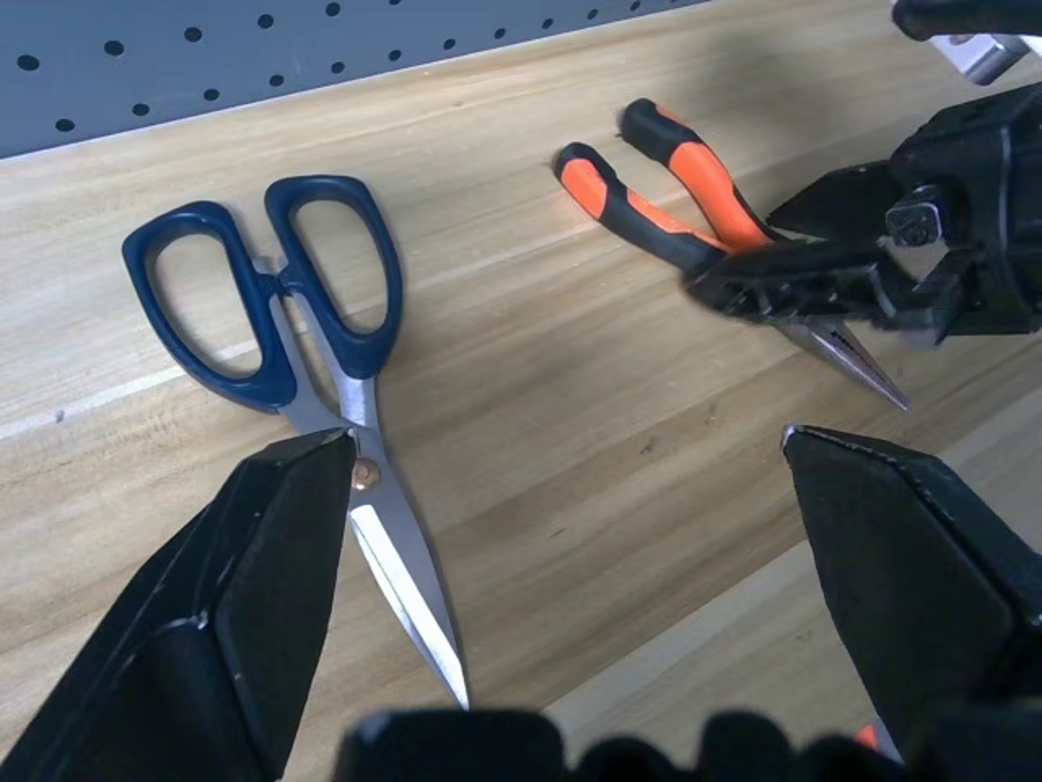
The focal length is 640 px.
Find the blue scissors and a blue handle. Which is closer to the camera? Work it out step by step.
Blue scissors: pixel (388, 533), depth ≈ 18.4 cm
Blue handle: pixel (360, 351), depth ≈ 20.5 cm
Depths: 18.4 < 20.5
Closer to the camera: blue scissors
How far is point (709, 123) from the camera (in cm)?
28.4
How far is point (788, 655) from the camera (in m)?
0.199
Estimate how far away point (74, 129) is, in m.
0.230
